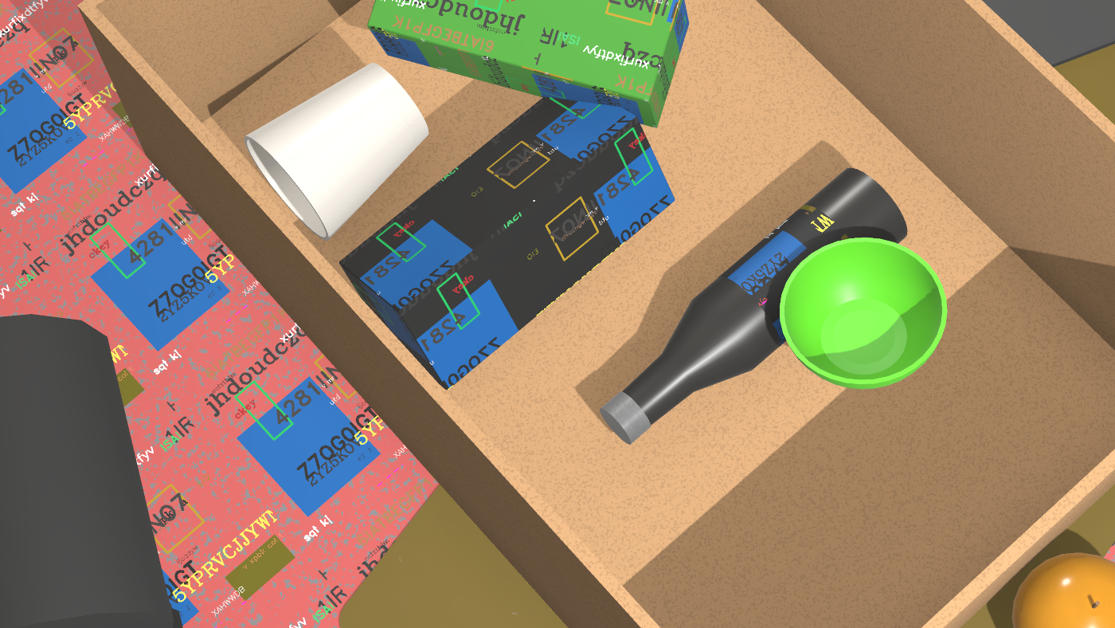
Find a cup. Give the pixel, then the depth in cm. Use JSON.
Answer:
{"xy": [338, 147], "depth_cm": 139.1}

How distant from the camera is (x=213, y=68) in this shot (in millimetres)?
1435

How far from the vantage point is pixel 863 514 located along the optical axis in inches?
54.73

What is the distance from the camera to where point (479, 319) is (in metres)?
1.367

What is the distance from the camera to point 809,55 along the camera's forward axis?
1499 mm

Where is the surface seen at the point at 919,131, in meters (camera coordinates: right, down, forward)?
(0.242, -0.121, 1.442)

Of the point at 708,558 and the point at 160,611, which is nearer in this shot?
the point at 160,611

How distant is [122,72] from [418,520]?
340mm

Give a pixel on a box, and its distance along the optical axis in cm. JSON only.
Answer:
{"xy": [509, 232], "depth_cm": 135.0}

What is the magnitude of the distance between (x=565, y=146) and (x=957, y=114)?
0.251m

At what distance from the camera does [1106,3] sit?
4.933ft

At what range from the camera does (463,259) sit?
133.8 centimetres

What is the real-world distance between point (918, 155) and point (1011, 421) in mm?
194

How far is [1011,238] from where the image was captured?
4.719 feet

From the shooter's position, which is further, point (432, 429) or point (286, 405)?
point (286, 405)

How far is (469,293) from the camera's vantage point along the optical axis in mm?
1353

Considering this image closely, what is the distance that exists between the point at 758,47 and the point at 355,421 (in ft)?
1.255

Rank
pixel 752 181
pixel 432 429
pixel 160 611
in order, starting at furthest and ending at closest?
pixel 752 181 → pixel 432 429 → pixel 160 611

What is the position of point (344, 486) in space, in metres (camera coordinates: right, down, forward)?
(-0.138, 0.112, 1.402)
